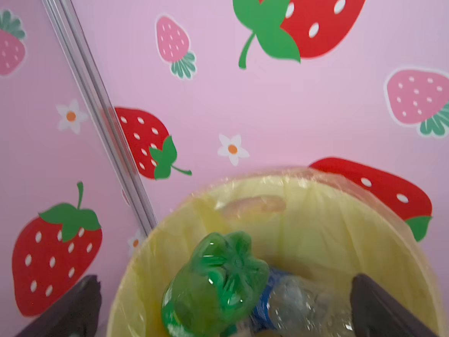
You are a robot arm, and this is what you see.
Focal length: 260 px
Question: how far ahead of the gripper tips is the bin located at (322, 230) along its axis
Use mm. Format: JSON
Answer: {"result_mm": 184}

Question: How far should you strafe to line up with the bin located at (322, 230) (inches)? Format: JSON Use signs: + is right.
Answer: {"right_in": 5.0}

